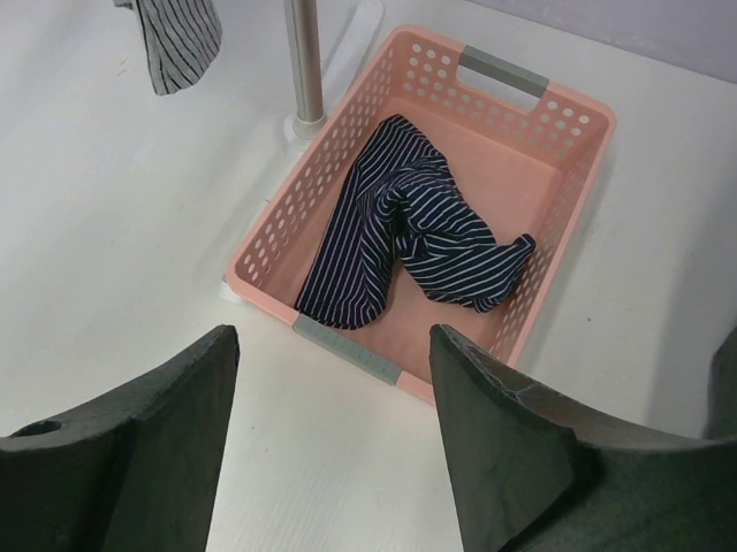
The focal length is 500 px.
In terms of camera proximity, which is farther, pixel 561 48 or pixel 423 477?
pixel 561 48

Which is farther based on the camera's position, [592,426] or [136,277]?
[136,277]

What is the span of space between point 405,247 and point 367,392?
12.4 centimetres

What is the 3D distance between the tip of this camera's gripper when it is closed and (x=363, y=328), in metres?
0.280

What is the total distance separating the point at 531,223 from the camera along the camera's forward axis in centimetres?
47.6

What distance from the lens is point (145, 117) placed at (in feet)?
1.616

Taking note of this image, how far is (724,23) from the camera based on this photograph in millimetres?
519

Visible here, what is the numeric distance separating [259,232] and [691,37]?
50.4 centimetres

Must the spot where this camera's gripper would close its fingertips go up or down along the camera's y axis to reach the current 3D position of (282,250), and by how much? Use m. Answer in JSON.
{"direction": "up", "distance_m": 0.040}

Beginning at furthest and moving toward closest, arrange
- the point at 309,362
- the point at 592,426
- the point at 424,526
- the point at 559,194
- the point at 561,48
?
1. the point at 561,48
2. the point at 559,194
3. the point at 309,362
4. the point at 424,526
5. the point at 592,426

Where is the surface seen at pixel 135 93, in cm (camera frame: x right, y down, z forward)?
(-24.4, -19.1, 50.3)

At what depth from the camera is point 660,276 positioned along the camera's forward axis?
0.467m

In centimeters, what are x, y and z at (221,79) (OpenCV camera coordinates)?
(-15.6, -20.8, 51.7)

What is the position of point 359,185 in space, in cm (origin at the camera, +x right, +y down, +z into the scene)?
(-0.9, -8.4, 46.5)

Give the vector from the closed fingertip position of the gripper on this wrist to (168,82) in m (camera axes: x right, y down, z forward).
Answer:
(-0.086, -0.111, 0.086)

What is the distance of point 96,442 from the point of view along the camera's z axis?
62 mm

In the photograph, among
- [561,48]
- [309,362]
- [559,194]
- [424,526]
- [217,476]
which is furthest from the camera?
[561,48]

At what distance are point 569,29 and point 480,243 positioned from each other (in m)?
0.349

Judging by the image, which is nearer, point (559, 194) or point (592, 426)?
point (592, 426)

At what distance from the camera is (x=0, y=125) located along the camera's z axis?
47.7 cm

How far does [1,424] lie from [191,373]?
0.387 m

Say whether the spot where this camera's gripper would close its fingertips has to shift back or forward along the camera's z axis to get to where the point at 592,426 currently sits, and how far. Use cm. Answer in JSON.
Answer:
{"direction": "back", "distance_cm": 7.2}

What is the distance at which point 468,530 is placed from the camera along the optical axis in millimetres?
110

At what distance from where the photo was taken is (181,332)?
413 mm

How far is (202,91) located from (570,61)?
0.402 m

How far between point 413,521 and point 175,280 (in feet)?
0.915

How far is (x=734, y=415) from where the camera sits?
1.166 feet
